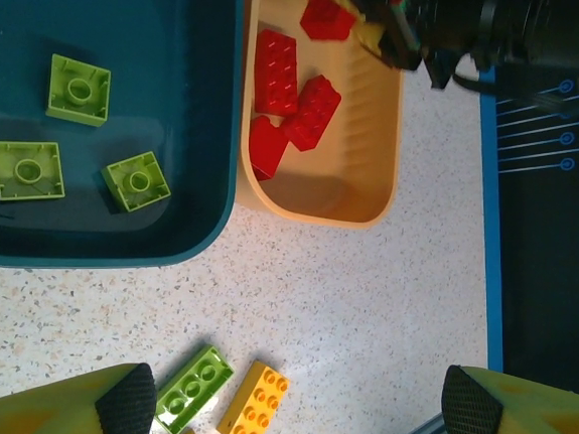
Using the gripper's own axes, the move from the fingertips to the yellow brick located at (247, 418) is 4 cm to the left, 20 cm down and 15 cm forward.
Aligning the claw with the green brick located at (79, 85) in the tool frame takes 13 cm to the left and 5 cm up.
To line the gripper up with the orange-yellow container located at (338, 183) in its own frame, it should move 4 cm to the right and 5 cm down.
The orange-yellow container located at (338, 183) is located 32 cm from the end effector's fingertips.
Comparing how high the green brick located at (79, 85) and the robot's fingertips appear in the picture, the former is higher.
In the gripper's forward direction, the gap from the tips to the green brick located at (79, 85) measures 18 cm.
